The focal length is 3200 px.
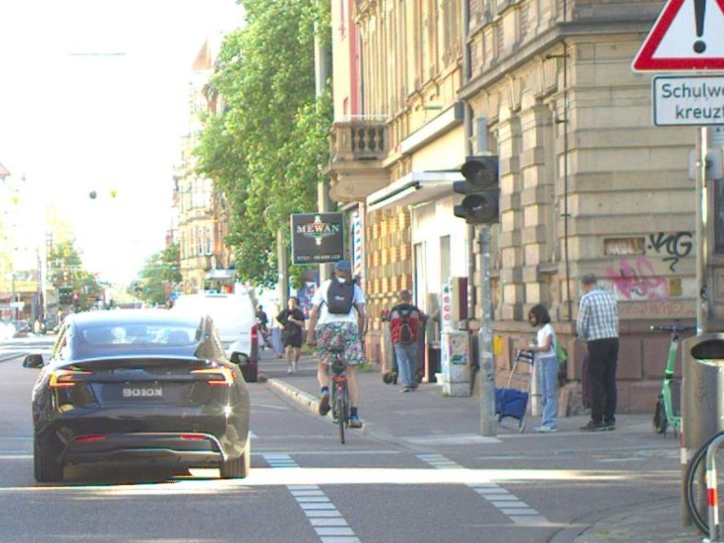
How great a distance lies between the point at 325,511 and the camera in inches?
917

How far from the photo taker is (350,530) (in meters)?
21.7

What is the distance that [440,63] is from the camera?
2459 inches

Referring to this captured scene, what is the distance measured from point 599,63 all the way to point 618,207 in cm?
187

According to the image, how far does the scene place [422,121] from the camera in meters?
65.1

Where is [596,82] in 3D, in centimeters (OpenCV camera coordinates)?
(288, -230, 3963)

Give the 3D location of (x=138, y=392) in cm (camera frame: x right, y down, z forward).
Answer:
(-181, 98, 2593)

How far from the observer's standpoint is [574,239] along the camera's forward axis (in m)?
42.8

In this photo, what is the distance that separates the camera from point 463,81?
56.2 meters

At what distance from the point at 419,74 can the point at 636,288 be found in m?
28.3

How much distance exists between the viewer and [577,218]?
42.8 metres

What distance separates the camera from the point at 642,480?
26.6 metres

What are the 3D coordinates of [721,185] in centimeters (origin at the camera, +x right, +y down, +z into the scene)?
(430, -102, 3864)

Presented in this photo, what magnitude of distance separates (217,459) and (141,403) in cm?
82

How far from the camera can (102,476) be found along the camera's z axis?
1094 inches
